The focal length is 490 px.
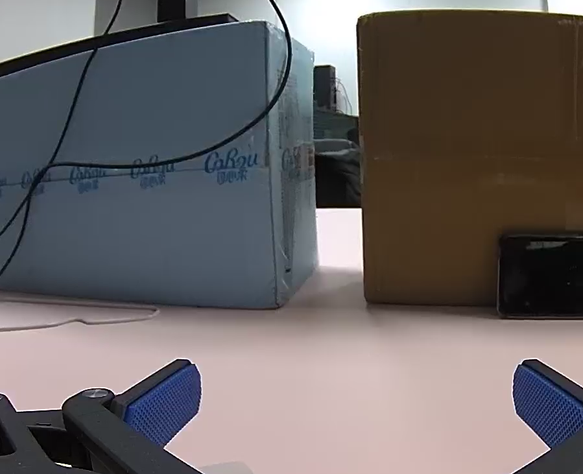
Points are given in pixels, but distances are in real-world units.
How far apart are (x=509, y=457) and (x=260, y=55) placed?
0.392m

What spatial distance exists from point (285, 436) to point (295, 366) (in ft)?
0.307

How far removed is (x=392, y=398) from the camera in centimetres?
30.0

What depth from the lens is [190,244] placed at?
492 millimetres

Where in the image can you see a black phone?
(579, 275)

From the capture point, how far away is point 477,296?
1.469 feet

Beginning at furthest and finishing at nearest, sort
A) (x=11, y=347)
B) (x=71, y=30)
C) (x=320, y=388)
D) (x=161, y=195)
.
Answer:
(x=71, y=30)
(x=161, y=195)
(x=11, y=347)
(x=320, y=388)

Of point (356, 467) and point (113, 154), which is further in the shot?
point (113, 154)

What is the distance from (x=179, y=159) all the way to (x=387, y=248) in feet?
0.706

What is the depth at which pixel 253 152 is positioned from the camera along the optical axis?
0.458m

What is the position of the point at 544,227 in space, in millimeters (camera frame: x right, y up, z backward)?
(238, 10, -414)

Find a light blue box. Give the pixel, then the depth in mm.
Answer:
(153,236), 501 mm

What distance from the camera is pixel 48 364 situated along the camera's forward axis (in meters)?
0.366

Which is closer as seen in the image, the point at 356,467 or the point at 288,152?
the point at 356,467

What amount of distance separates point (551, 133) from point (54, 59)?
1.867ft

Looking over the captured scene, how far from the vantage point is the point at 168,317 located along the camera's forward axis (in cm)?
47.5

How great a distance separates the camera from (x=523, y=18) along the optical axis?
15.21 inches

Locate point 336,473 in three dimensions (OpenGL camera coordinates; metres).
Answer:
(0.020, -0.121, -0.227)

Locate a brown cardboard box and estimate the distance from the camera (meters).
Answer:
(553,149), 0.398 meters

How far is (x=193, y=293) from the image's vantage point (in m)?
0.504
